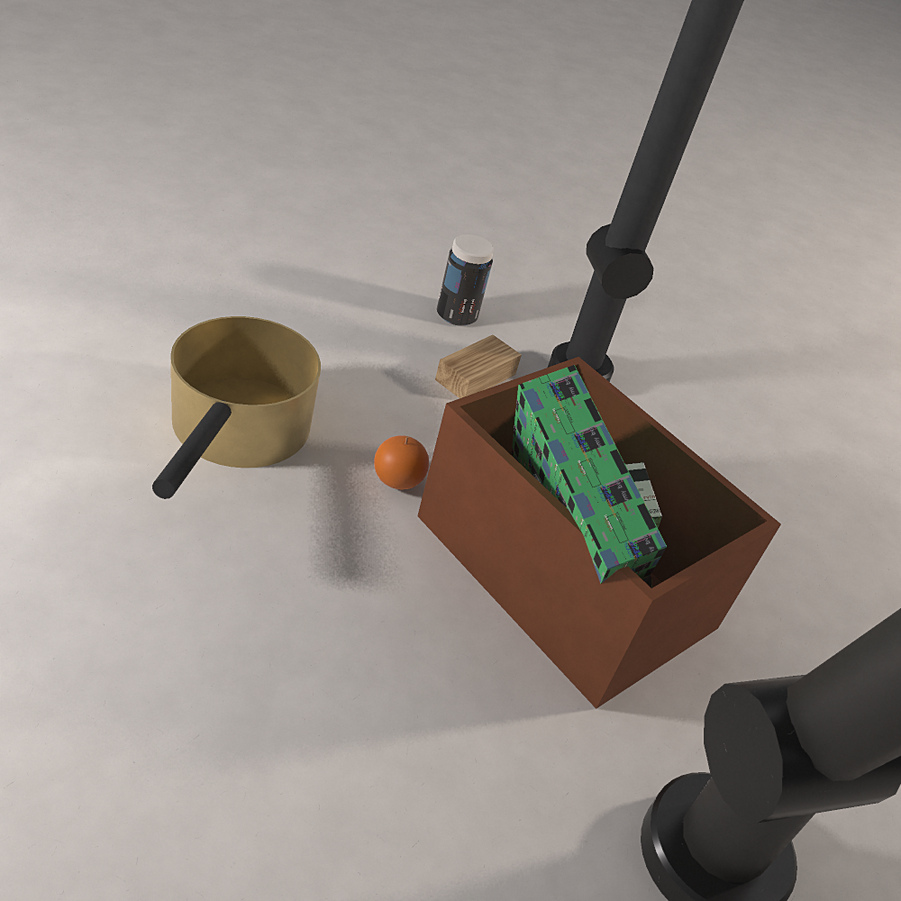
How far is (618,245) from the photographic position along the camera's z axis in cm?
123.7

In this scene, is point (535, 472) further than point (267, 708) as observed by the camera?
Yes

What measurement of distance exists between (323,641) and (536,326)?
68.0 centimetres

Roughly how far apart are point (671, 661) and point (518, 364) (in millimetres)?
492

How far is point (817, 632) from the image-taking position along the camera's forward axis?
1.123 m

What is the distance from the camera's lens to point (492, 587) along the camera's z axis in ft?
3.473

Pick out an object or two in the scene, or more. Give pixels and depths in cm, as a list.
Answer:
- box [585, 472]: 91.7 cm
- jar [465, 279]: 138.4 cm

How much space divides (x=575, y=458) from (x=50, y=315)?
0.747 meters

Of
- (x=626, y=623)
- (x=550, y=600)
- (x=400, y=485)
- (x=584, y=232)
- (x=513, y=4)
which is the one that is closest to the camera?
(x=626, y=623)

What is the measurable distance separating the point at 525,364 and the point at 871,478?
506 mm

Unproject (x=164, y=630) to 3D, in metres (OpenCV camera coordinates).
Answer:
(-0.277, 0.174, 0.949)

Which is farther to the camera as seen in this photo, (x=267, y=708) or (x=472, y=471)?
(x=472, y=471)

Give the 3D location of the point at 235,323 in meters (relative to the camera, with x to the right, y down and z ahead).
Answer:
(-0.261, -0.155, 1.192)

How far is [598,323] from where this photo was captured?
1.310 m

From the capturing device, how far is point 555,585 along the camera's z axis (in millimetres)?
972

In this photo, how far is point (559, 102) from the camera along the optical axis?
218.2 centimetres

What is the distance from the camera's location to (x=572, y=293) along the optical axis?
1.577m

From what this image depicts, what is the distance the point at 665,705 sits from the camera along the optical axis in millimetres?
1002
